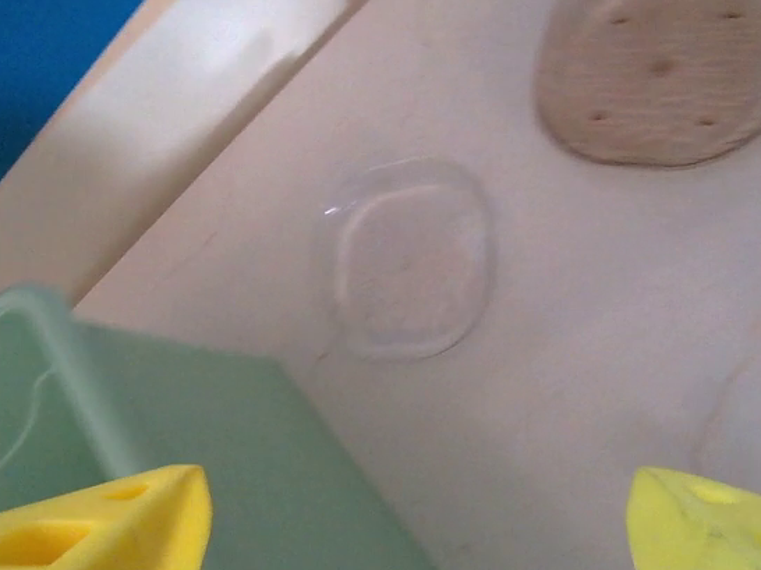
Give me the in-plane correction for aiming the gripper at the brown plate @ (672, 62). Move 15.4 cm right and 5.2 cm up.
How far is the brown plate in front of your fingers, counting only the gripper's forward direction? 29.1 cm from the fingertips.
